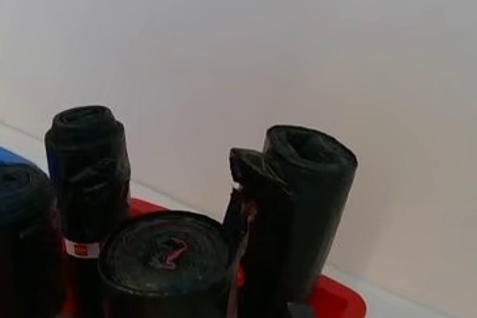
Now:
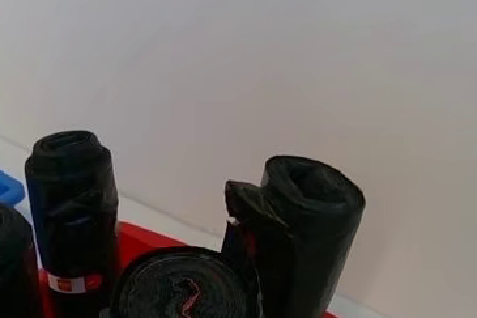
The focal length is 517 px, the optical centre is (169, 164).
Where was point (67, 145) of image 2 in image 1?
[83, 118]
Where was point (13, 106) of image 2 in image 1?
[24, 96]
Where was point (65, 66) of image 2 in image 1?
[75, 55]
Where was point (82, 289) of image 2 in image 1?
[98, 253]
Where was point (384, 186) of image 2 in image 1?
[379, 162]
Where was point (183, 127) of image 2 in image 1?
[188, 112]
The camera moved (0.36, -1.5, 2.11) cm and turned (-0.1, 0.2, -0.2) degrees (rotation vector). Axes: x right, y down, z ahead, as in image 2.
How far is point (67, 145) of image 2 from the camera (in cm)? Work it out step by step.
Match in image 1: (83, 118)
Lens distortion: small
Corrected for the turn = (83, 118) rotated by (0.1, -0.2, 0.2) degrees = (81, 117)
Parallax in y = 117 - 145 = -28 px
Pixels from centre = 117 - 164 = -47 px
Depth = (focal length * move down - pixels from centre * move ahead) / parallax = (517 * (-1.5) - (-47) * 2.11) / (-28) = (-775.5 - (-99.17)) / (-28) = -676.33 / (-28) = 24.2 cm
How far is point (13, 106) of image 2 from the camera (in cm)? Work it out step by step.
Match in image 1: (24, 96)
Lens distortion: small
Corrected for the turn = (24, 96) rotated by (0.1, -0.2, 0.2) degrees = (22, 95)
Parallax in y = 95 - 106 = -11 px
Pixels from centre = 95 - 164 = -69 px
Depth = (focal length * move down - pixels from centre * move ahead) / parallax = (517 * (-1.5) - (-69) * 2.11) / (-11) = (-775.5 - (-145.59)) / (-11) = -629.91 / (-11) = 57.3 cm
